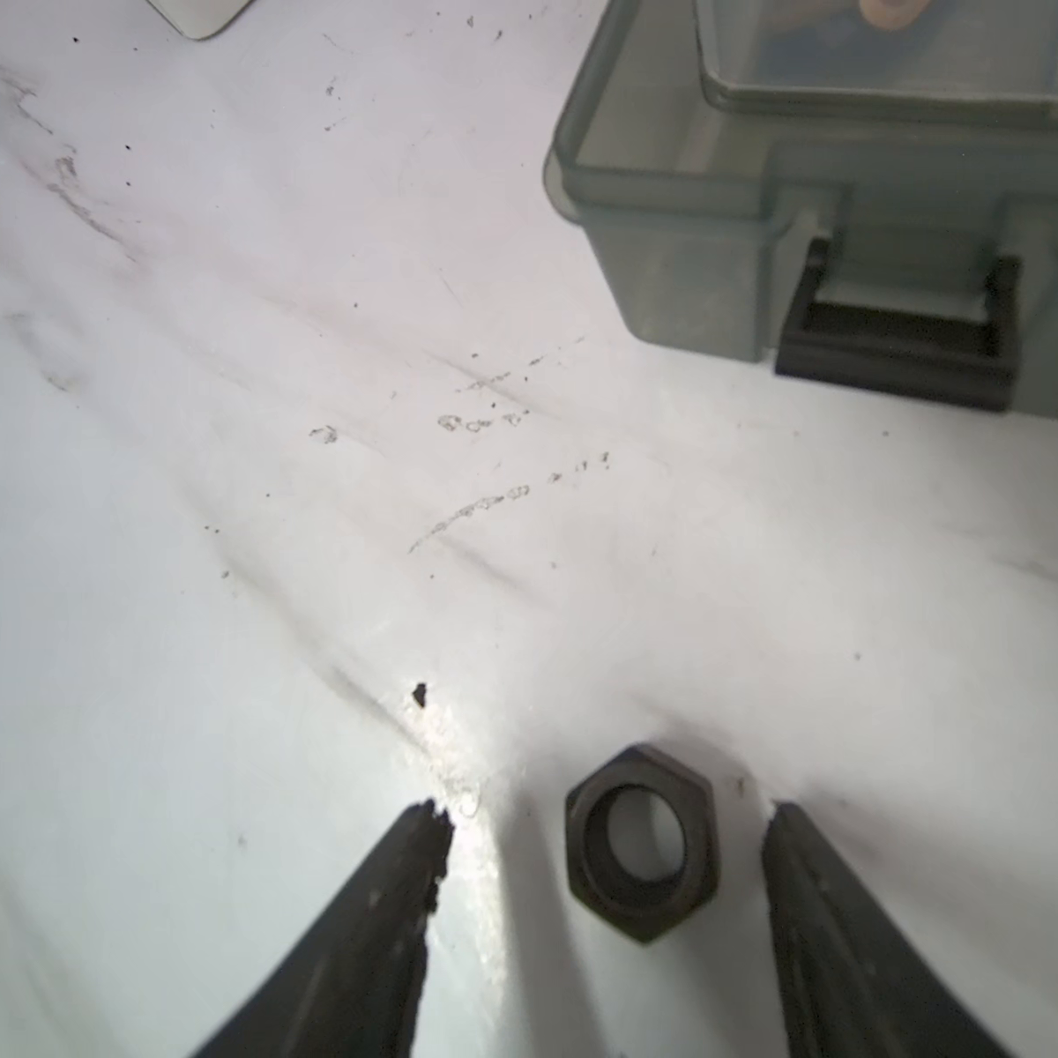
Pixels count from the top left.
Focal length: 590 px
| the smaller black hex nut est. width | 23 millimeters |
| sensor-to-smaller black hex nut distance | 90 millimeters |
